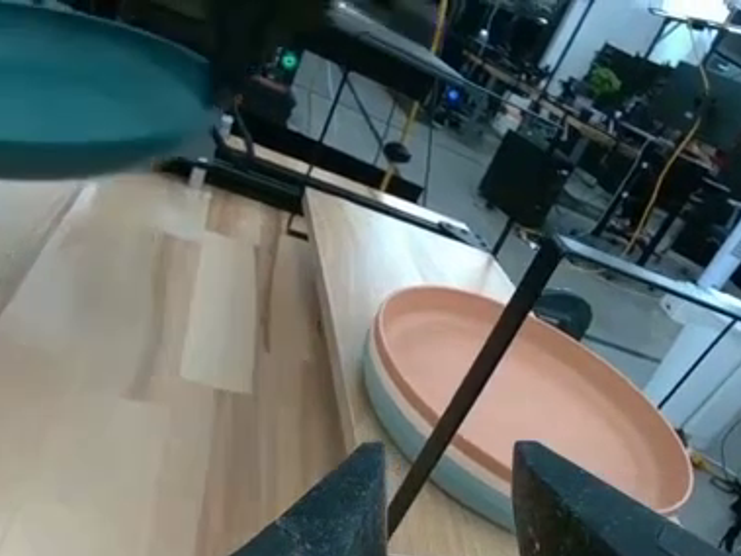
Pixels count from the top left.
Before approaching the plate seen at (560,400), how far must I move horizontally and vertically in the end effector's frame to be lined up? right by 8.8 cm, down by 10.6 cm
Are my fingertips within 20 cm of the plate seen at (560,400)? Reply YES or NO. NO
